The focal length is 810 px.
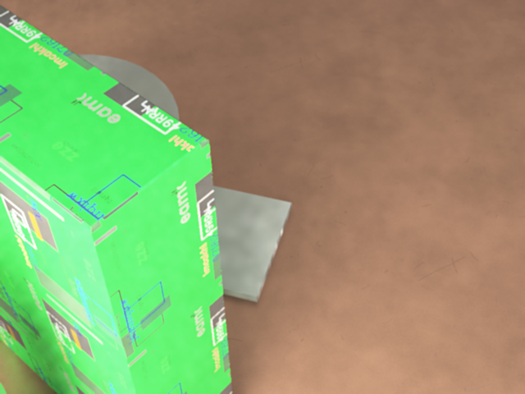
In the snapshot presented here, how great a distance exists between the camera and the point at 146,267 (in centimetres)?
31.4

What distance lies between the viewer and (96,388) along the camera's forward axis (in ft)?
1.35

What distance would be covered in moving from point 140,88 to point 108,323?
0.36 metres

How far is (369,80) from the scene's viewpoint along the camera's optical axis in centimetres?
67.9

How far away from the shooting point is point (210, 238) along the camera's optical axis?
342mm

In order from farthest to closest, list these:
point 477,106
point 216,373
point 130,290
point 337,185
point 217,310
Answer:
point 477,106 → point 337,185 → point 216,373 → point 217,310 → point 130,290

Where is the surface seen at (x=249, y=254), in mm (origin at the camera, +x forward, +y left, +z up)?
(554, 9, -39)

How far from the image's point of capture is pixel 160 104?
25.35 inches

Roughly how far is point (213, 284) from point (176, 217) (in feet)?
0.21

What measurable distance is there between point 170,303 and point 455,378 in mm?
229

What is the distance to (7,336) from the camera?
1.626ft

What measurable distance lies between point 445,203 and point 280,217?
121 mm

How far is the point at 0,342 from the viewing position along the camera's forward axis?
51.8 centimetres

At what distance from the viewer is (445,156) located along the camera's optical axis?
2.035 feet

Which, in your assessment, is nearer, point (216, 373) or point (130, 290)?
point (130, 290)

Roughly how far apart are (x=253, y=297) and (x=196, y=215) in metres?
0.22

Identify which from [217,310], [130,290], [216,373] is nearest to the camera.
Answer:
[130,290]

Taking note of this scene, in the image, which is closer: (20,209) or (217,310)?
(20,209)

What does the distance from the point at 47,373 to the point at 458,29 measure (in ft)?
1.52

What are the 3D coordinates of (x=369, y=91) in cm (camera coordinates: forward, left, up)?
(67.0, -8.8, 8.7)

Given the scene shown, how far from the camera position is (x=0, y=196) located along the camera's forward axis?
1.070ft

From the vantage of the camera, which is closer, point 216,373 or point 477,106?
point 216,373

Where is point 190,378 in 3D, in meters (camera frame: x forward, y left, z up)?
(0.399, 0.035, -0.089)
